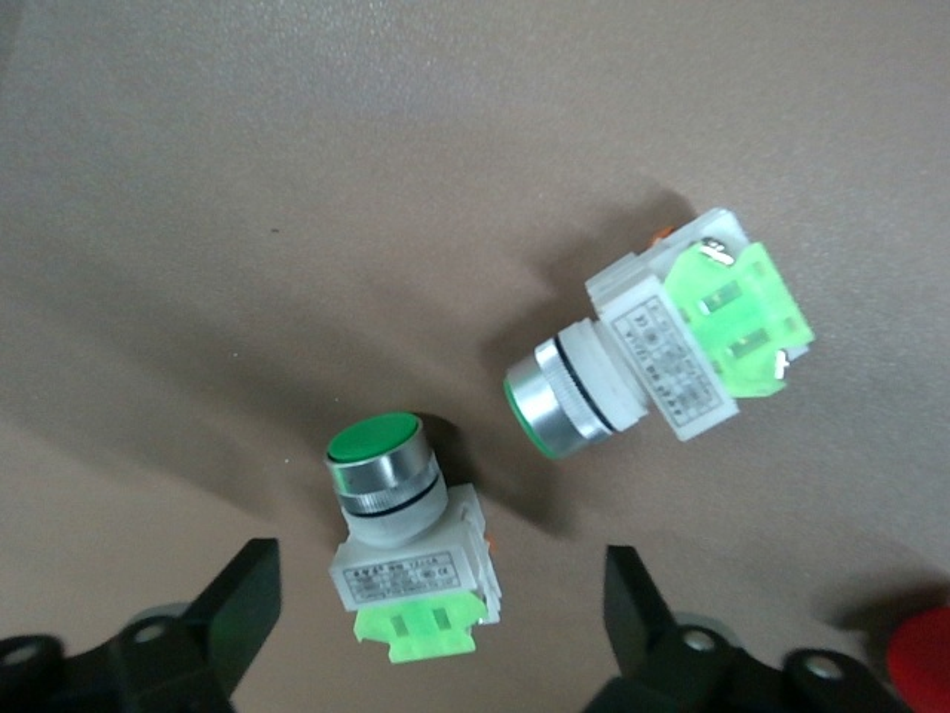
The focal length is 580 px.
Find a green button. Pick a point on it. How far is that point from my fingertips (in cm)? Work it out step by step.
Where the fingertips would meet: pixel (443, 580), depth: about 16.4 cm
Green button: pixel (374, 437), depth: about 14.8 cm
Ahead = object depth - fingertip depth = 14.8 - 16.4 = -1.6 cm
Right of the fingertips: about -1.7 cm
Down from the fingertips: about -4.3 cm
Straight-line distance = sqrt(ahead^2 + right^2 + down^2) = sqrt((-1.6)^2 + (-1.7)^2 + (-4.3)^2) = 4.9 cm
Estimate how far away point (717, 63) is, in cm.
12.7
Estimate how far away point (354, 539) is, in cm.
15.3
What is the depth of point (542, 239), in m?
0.144
